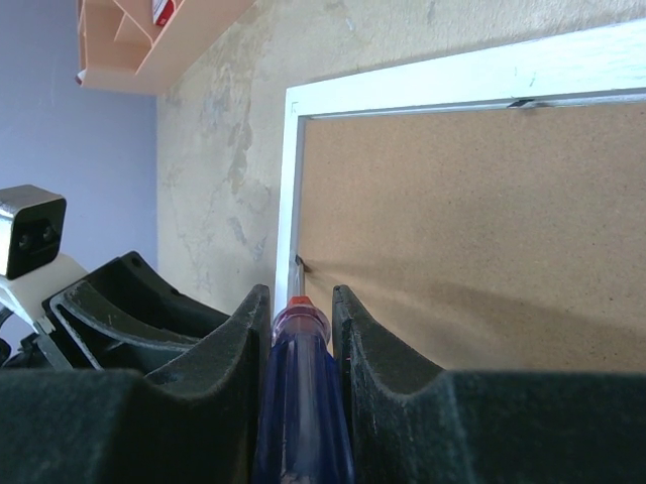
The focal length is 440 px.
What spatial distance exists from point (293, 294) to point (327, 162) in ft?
0.266

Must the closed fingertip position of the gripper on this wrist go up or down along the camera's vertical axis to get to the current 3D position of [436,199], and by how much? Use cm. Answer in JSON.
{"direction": "up", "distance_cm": 3.3}

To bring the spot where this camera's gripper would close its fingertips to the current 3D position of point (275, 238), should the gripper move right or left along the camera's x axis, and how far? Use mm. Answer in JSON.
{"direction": "left", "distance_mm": 25}

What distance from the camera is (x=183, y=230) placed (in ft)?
1.562

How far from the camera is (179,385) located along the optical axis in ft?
0.217

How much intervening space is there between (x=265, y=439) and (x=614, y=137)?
108 mm

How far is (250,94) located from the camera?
312mm

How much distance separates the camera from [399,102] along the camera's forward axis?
0.580 ft

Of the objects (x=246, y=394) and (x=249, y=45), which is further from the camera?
(x=249, y=45)

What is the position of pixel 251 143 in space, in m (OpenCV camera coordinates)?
(-0.051, -0.070, 0.313)

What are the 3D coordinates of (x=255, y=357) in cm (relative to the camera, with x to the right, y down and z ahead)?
(-1.5, 2.6, 9.7)

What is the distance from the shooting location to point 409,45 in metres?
0.177

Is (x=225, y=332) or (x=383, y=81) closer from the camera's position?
(x=225, y=332)

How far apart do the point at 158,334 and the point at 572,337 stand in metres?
0.196

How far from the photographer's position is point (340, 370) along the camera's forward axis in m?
0.112

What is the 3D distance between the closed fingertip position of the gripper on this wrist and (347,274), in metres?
0.061

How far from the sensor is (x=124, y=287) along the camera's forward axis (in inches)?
10.63

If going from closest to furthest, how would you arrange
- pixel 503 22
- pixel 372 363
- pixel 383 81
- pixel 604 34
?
pixel 372 363 → pixel 604 34 → pixel 503 22 → pixel 383 81

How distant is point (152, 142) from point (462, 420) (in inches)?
24.81

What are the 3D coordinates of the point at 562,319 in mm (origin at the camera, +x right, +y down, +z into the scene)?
(66, 21, 121)

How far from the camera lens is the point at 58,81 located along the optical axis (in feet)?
1.731

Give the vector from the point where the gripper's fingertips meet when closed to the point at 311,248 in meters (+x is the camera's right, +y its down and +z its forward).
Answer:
(0.000, -0.014, 0.088)

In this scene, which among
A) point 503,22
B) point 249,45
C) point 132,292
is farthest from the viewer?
point 249,45

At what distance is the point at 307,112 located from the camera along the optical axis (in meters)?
0.235

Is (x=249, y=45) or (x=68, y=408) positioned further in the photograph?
(x=249, y=45)

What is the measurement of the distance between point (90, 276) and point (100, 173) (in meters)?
0.369

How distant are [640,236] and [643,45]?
44mm
